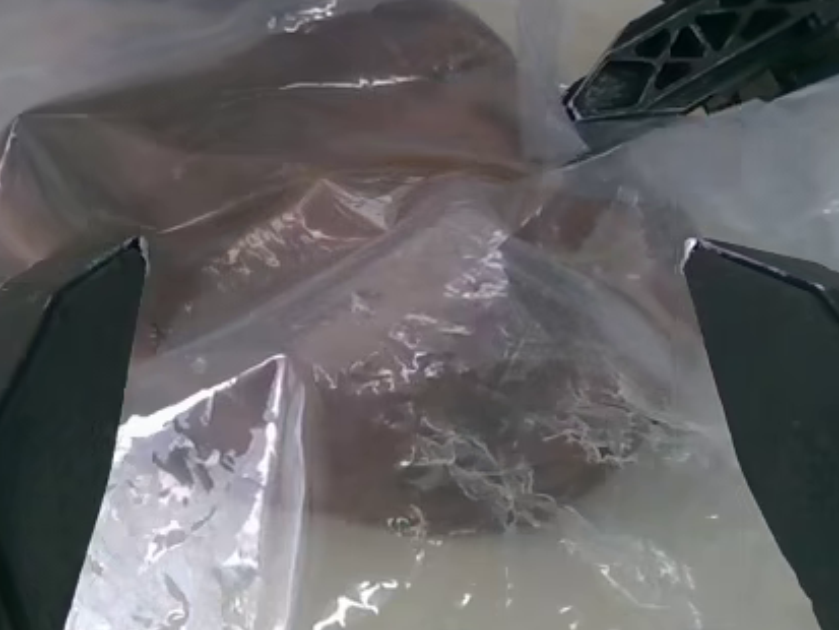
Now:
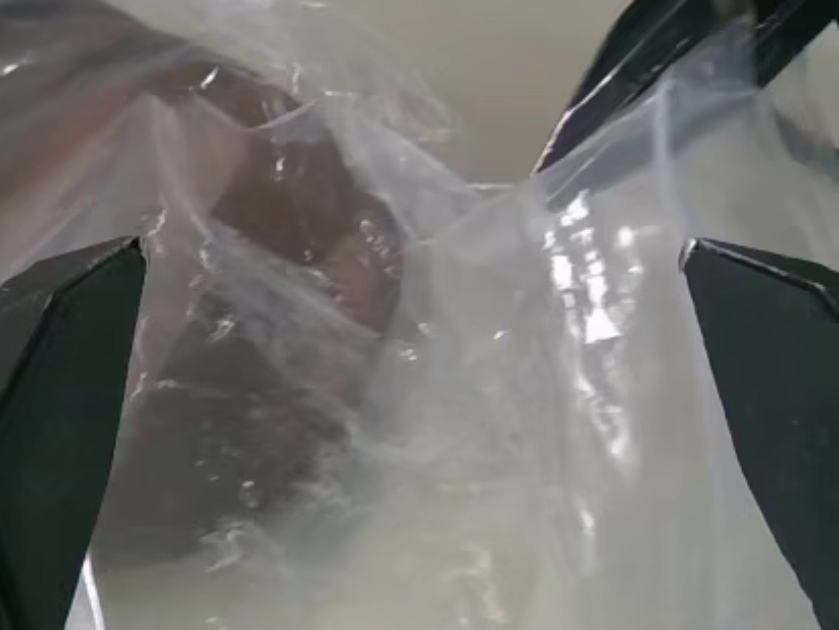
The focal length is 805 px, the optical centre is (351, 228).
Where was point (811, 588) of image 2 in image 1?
on the gripper
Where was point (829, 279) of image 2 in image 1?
on the gripper
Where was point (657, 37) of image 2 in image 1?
moved
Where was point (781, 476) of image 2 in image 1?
on the gripper
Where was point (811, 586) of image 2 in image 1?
on the gripper
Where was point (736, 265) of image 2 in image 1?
on the gripper
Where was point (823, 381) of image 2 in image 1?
on the gripper
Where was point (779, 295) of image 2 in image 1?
on the gripper
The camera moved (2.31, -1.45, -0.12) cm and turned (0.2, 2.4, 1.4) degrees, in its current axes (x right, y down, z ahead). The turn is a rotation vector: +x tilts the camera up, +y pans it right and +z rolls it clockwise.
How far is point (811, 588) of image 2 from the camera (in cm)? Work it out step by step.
In image 1: it moves with the camera, so can't triangulate
Estimated depth ≈ 7.5 cm
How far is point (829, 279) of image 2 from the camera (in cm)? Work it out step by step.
In image 1: it moves with the camera, so can't triangulate
Estimated depth ≈ 8.1 cm
